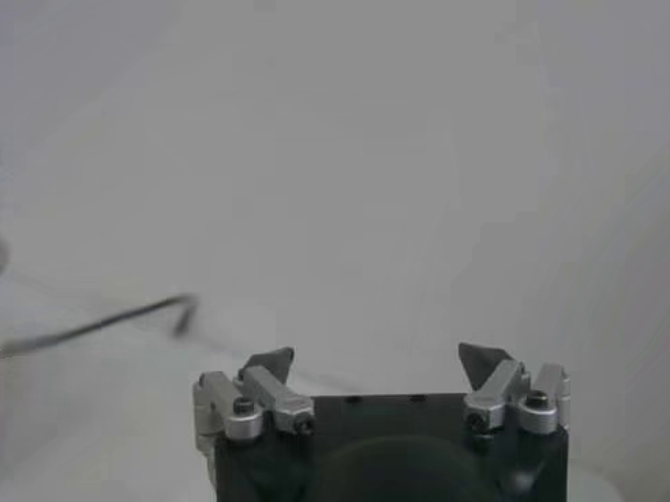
Question: Tell me the distance from the camera to pixel column 29, row 182.
Answer: Roughly 62.8 centimeters.

Question: How far are pixel column 29, row 182 and pixel column 599, row 281 from each other?
Answer: Roughly 70.3 centimeters.

Question: Does pixel column 15, row 93 appear closer to the camera than pixel column 309, row 156 in this picture? Reply YES or NO.
Answer: NO.

Question: How far does pixel column 658, row 258 sit from pixel column 15, row 93?
Answer: Roughly 75.0 centimeters.

Question: Which is nearest the camera out of pixel column 599, row 281 and pixel column 6, row 459?
Answer: Pixel column 6, row 459.

Question: Length of the straight line joining pixel column 650, row 182 and pixel column 309, row 156?
Answer: Roughly 31.5 centimeters.

Question: Guess how far pixel column 650, row 182 is from the lens.
Answer: Roughly 36.6 centimeters.

